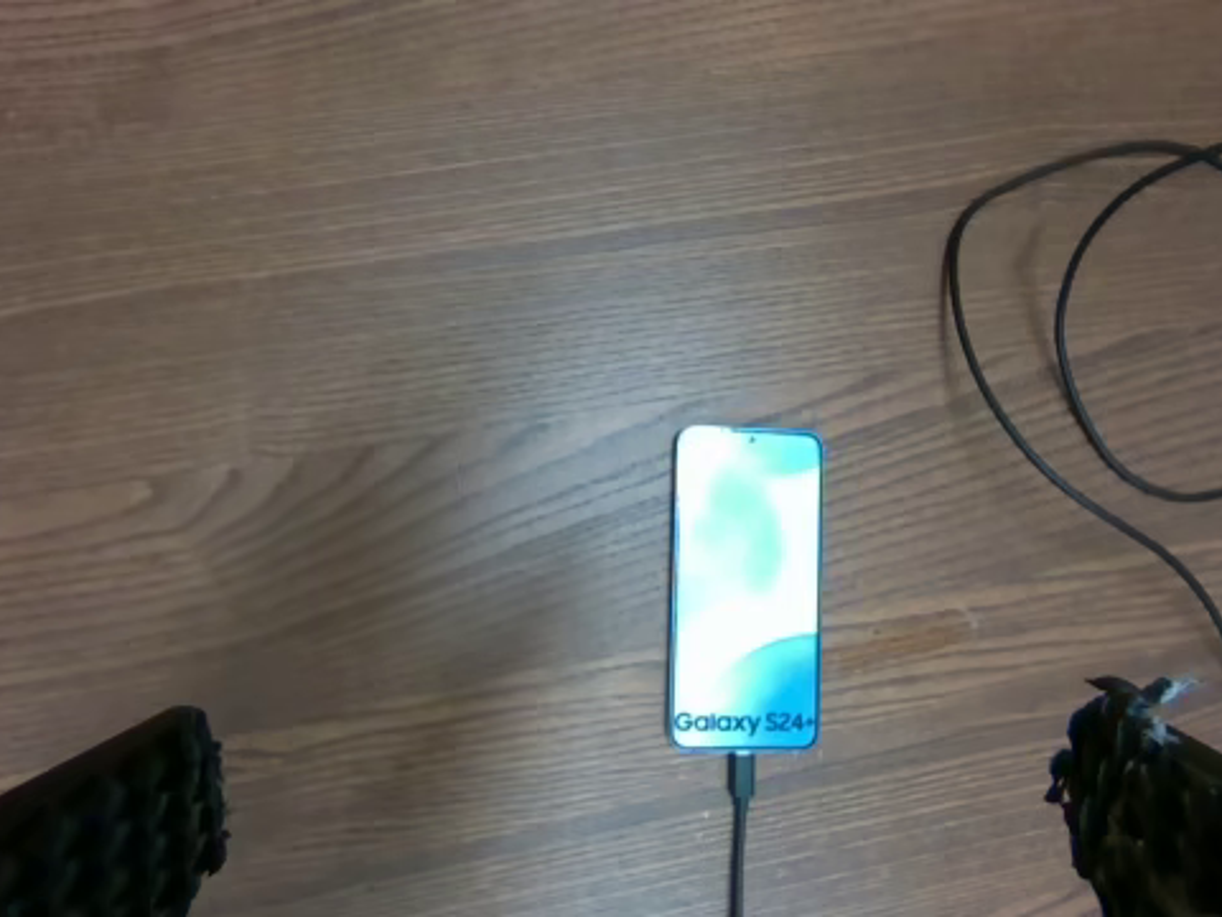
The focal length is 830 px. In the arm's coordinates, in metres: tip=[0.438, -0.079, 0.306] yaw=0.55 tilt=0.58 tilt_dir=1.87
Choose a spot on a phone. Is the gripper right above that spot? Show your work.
Phone: at (747, 597)
Going straight down, the gripper lands at: (515, 594)
Error right in the image ≈ 0.114 m
Error up in the image ≈ -0.001 m
Image right, in the arm's axes = (cos(yaw), sin(yaw)) = (cos(0.55), sin(0.55)) = (0.853, 0.523)
Image up, in the arm's axes = (-sin(yaw), cos(yaw)) = (-0.523, 0.853)
Move = error right * image right + error up * image up = 0.114 * (0.853, 0.523) + (-0.001) * (-0.523, 0.853) = (0.098, 0.059) m
New position = tip + move = (0.438, -0.079) + (0.098, 0.059) = (0.536, -0.020) m
Length of the move = sqrt(0.098^2 + 0.059^2) = 0.114 m
Lined up (within 0.02 m)? 0.114 >= 0.02, so no
